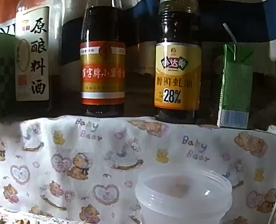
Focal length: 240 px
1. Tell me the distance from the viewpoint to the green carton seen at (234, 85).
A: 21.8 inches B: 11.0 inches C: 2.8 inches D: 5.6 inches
B
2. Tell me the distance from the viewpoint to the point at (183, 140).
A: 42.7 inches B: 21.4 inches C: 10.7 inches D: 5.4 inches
C
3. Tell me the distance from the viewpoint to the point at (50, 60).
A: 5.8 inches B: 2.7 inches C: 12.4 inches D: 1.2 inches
C
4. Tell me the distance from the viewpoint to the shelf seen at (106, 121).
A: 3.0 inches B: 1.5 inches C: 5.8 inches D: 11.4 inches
D
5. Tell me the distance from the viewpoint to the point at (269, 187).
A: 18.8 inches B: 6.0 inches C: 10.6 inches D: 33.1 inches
C
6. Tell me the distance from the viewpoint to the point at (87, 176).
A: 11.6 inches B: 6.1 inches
A
